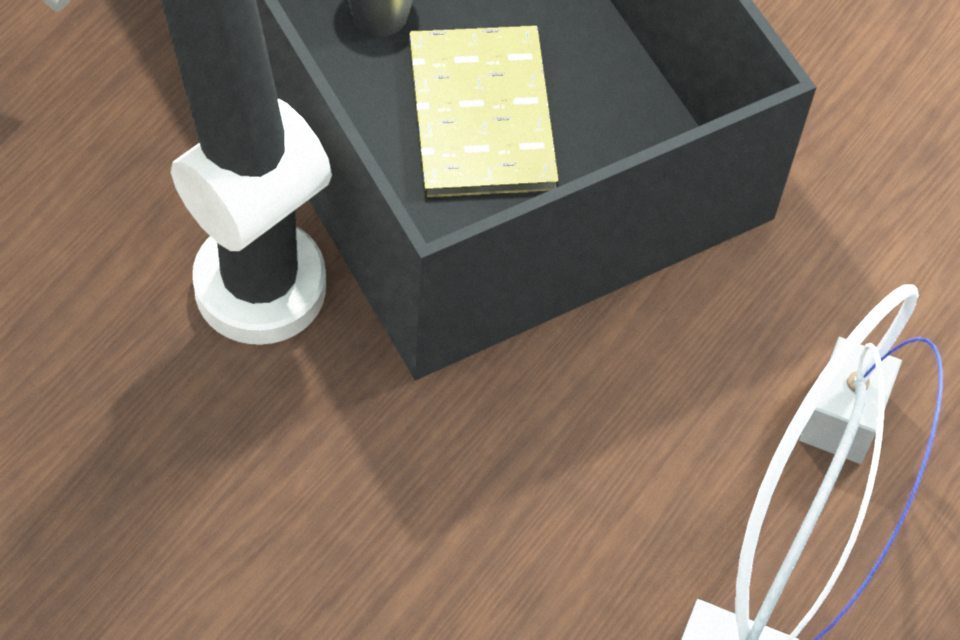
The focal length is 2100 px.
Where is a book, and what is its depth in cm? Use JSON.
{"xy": [482, 112], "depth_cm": 209.0}
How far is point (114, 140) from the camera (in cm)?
207.5
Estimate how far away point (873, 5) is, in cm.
220.8
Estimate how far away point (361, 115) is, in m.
2.101
